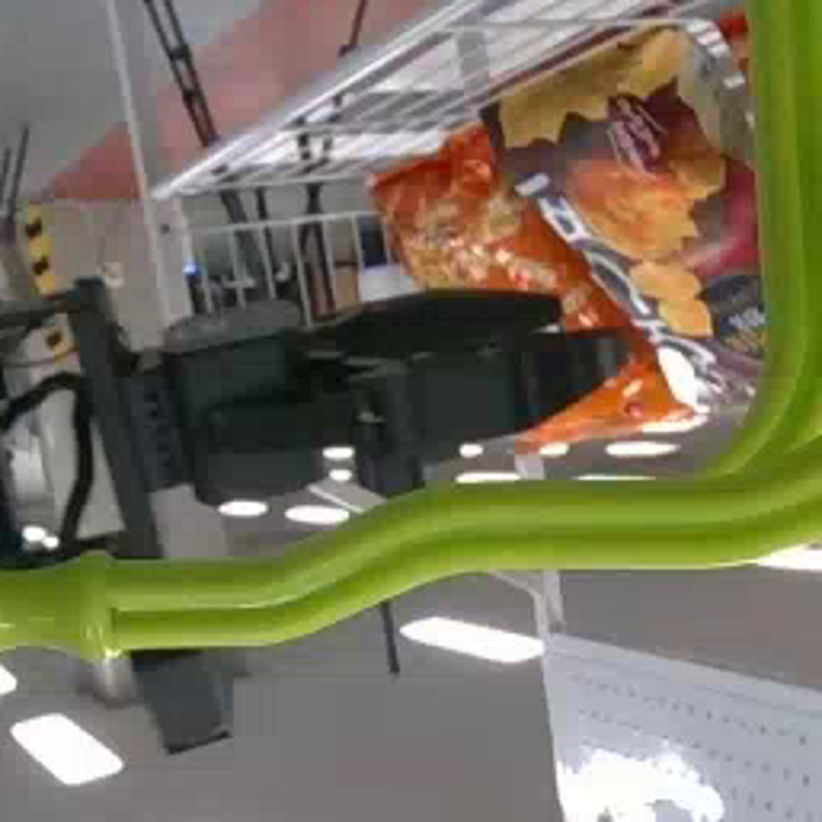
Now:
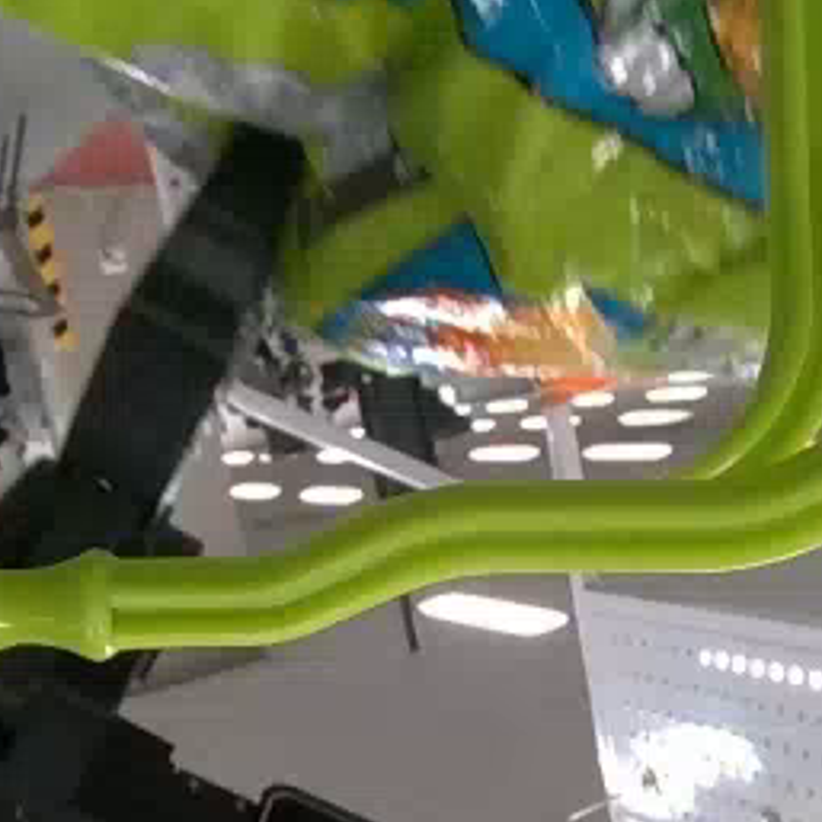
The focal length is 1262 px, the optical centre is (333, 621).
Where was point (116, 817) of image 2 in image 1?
moved
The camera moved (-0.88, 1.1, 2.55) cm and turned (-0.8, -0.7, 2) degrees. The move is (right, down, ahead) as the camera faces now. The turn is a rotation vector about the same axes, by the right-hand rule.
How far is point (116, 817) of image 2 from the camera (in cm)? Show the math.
Same point in image 1: it moved, so can't triangulate
Depth by eye: about 27.6 cm
